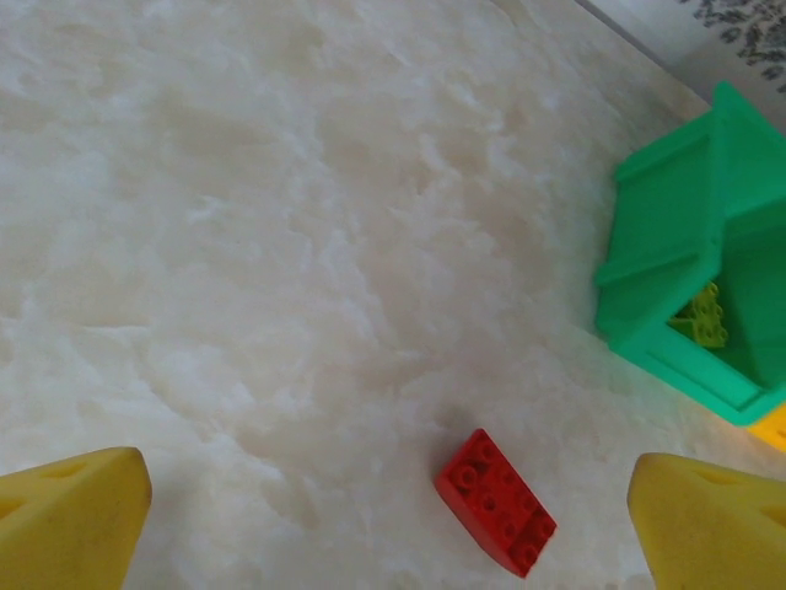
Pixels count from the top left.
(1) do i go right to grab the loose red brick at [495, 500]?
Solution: yes
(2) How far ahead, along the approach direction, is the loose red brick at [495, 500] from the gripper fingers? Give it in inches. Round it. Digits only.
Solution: 3
